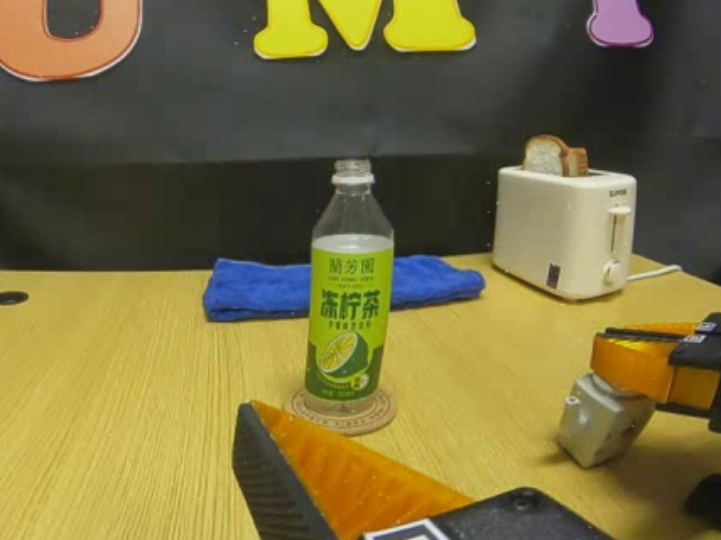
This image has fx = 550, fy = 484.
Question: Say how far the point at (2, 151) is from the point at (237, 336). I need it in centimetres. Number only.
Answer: 49.6

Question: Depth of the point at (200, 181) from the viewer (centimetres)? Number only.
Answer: 71.5

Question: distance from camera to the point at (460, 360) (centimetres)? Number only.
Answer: 49.7

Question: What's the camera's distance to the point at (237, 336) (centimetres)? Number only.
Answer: 53.2

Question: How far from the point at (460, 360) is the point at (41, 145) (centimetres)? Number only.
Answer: 64.5

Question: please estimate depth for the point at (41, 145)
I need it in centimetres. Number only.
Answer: 65.6

